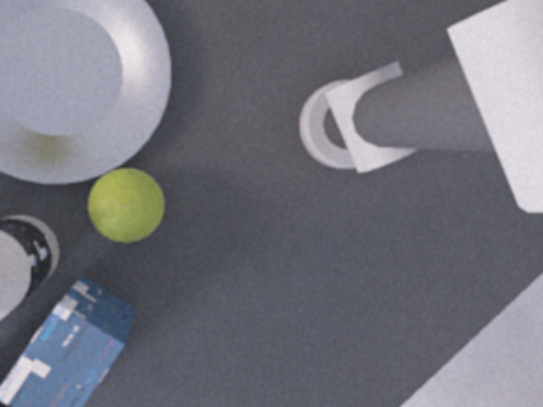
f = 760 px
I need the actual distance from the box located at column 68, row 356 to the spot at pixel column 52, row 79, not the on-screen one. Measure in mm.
approximately 291 mm
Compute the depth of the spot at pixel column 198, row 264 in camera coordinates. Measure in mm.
approximately 811 mm
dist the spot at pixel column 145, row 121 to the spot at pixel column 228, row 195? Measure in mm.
approximately 115 mm
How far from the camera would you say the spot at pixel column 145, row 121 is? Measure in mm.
approximately 780 mm
